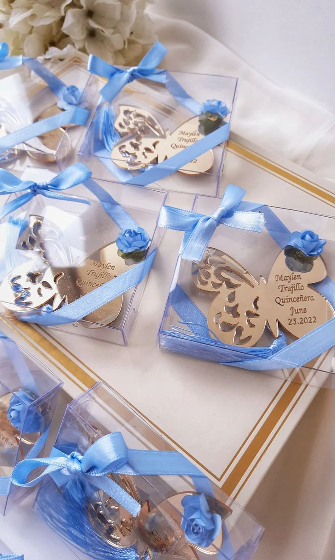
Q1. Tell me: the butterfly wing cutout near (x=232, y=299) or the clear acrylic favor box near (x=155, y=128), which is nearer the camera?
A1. The butterfly wing cutout.

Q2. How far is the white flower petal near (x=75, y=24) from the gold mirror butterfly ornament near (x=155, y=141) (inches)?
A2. About 3.4 inches.

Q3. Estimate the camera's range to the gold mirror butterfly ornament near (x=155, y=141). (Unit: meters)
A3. About 0.404 meters.

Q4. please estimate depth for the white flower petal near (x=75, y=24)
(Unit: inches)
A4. About 16.8 inches.

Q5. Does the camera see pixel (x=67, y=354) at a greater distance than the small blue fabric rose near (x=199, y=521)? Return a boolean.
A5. True

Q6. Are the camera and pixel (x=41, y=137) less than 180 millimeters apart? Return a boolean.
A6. False

